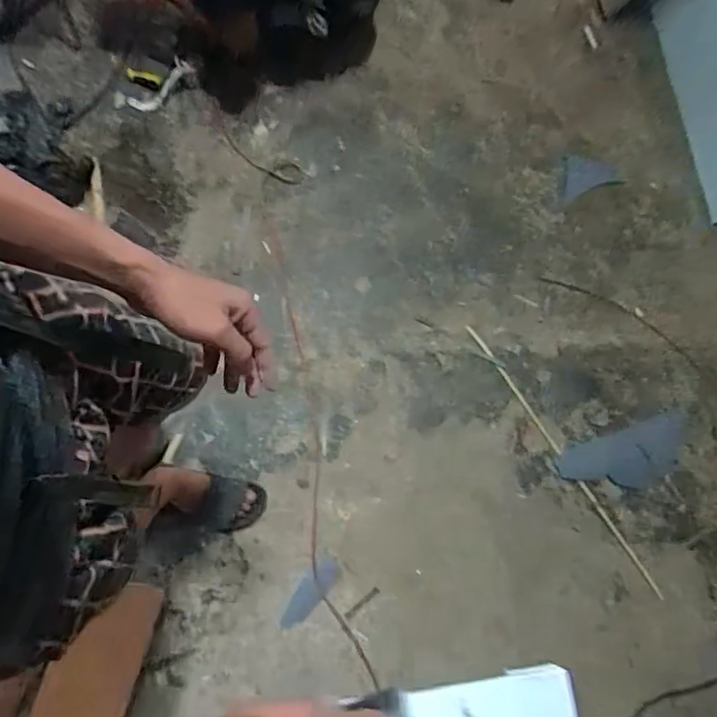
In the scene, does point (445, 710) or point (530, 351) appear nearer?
point (445, 710)

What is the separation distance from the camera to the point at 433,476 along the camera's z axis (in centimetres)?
131.0

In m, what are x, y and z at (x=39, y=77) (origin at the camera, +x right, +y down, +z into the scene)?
(-0.877, -0.772, 1.534)

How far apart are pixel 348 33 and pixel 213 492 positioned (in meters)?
1.188

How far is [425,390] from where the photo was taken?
1.360 m

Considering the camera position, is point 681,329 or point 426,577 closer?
point 426,577

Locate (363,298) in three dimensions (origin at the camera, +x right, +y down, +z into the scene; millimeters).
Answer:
(12, -151, 1416)

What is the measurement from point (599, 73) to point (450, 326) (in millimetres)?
851

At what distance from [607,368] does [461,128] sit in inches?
28.86

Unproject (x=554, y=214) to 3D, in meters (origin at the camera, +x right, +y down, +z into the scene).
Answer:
(0.530, -0.390, 1.507)

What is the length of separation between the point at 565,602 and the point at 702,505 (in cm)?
44.1

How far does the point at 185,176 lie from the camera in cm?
148.1

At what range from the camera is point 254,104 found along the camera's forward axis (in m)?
1.493

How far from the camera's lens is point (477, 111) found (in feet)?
4.877

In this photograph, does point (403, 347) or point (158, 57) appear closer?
point (403, 347)

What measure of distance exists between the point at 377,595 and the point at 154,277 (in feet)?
3.423

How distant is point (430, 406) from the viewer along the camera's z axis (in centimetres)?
135.3

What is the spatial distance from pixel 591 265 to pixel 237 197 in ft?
3.151

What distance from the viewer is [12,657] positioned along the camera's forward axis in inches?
16.73

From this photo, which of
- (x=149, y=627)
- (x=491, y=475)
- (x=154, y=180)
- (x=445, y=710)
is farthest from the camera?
(x=154, y=180)

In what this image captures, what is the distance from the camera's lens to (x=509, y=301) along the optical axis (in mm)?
1433

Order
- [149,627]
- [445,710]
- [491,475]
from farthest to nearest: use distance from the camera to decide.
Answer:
[491,475] > [149,627] > [445,710]

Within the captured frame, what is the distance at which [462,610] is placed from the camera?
1.260 meters
